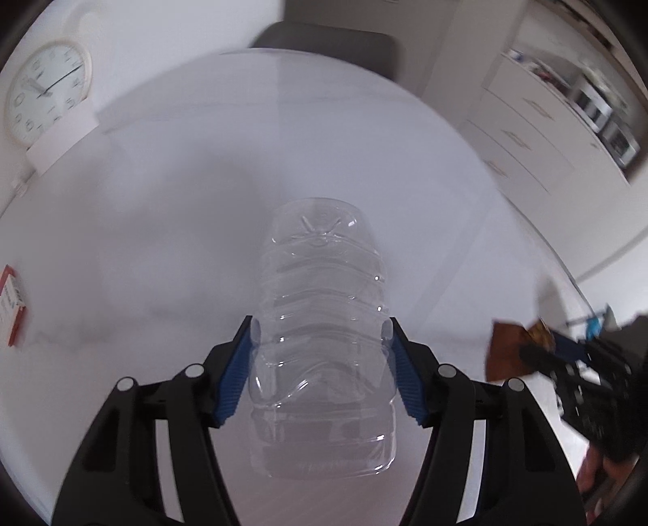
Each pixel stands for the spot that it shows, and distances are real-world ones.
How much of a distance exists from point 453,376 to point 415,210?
9.92 inches

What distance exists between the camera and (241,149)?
29.6 cm

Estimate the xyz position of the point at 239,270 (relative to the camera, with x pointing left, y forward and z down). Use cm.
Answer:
(7.4, 22.6, 0.5)

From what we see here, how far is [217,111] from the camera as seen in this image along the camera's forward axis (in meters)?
0.336

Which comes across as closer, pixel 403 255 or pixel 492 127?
pixel 403 255

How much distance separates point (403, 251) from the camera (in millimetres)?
259

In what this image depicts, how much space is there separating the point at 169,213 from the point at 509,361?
357mm

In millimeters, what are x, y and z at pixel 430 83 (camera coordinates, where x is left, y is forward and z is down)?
(-778, 1273, -1265)

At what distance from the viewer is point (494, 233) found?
11.55 inches

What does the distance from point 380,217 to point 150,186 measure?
11.40 inches

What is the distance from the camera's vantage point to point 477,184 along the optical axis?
33.4 cm

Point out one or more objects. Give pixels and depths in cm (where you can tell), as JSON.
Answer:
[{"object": "wall clock", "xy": [45, 93]}, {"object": "round white table", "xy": [162, 202], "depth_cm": 24.7}]

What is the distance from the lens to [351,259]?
0.158 metres

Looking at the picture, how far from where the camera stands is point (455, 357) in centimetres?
21.4

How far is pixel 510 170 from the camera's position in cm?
127.8

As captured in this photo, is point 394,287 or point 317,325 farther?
point 394,287

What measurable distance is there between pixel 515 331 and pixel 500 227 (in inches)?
8.84

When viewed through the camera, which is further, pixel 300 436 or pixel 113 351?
pixel 113 351
